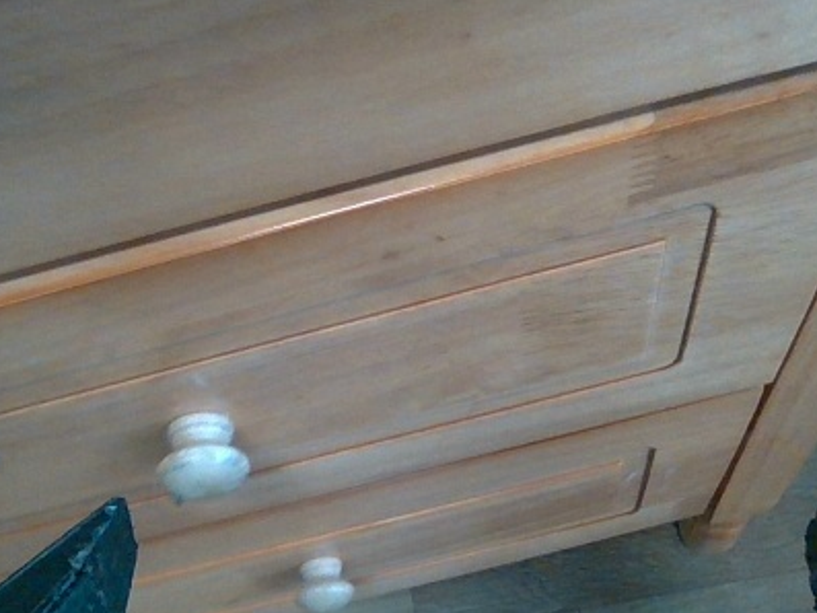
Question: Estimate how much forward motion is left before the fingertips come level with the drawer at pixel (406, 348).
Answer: 11.2 centimeters

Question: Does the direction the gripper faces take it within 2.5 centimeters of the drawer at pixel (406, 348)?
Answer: no

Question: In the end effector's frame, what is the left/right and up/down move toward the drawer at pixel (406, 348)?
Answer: left 0.3 centimeters; down 4.3 centimeters

